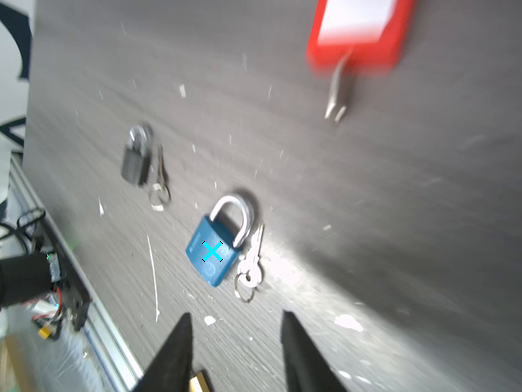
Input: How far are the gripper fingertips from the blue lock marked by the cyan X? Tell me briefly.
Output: Estimated at 65 mm.
